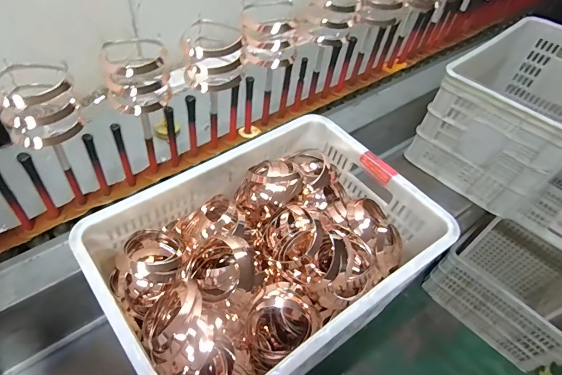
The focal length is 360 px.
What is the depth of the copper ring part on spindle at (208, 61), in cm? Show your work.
Edges: (205, 19), (205, 93)
Actual size ≈ 13.6 cm
Size in pixels = 93 - 19 = 74 px
Depth = focal length · actual size / size in pixels = 360 · 13.6 / 74 = 66.2 cm
